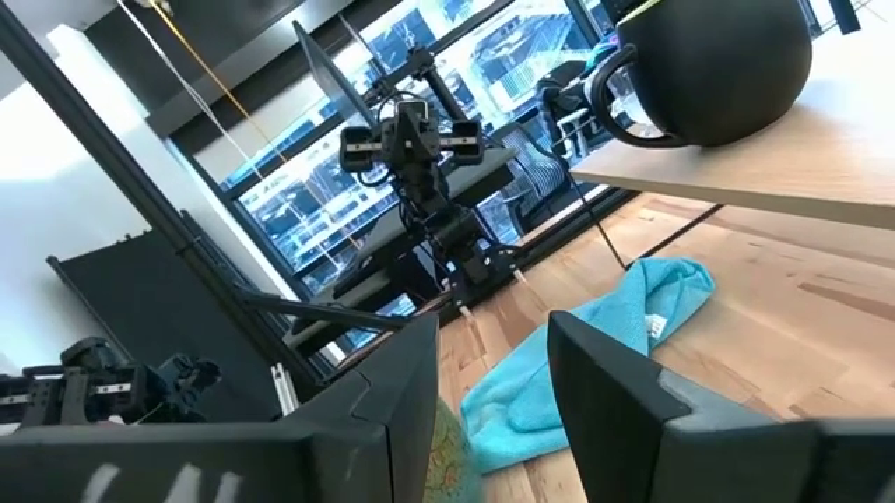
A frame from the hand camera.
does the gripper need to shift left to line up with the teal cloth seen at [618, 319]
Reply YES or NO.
NO.

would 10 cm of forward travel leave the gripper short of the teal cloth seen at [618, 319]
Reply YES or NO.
YES.

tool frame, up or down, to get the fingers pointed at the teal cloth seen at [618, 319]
Down.

